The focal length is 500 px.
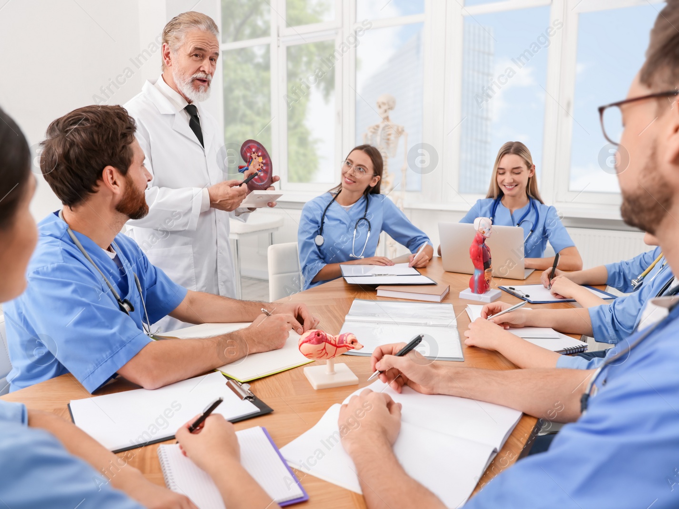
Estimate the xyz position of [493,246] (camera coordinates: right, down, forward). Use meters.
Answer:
(0.72, -0.04, 2.36)

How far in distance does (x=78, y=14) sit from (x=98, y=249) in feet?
12.4

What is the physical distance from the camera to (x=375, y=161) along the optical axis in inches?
117

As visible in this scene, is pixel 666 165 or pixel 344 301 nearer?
pixel 666 165

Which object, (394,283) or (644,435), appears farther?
(394,283)

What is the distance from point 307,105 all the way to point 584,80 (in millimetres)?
2618

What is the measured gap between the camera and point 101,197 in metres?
1.42

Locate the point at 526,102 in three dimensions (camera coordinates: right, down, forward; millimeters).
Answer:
(1582, -1292, 4281)

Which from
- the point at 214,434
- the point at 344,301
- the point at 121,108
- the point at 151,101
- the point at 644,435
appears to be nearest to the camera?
the point at 644,435

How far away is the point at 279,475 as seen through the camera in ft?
2.81

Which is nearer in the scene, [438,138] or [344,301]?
[344,301]

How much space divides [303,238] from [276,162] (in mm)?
2833

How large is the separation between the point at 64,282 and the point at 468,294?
145cm

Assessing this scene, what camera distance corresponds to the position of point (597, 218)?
3.99 meters

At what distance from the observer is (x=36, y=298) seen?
119cm

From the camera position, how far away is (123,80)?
4703 millimetres

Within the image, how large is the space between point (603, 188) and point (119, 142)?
154 inches

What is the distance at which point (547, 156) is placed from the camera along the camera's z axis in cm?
423

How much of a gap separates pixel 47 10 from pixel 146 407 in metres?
4.11

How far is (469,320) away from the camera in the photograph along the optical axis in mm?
1737

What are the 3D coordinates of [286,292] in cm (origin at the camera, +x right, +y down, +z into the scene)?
(-30, 21, 284)

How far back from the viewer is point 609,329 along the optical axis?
169 centimetres

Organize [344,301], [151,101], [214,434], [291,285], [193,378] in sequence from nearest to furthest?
1. [214,434]
2. [193,378]
3. [344,301]
4. [151,101]
5. [291,285]
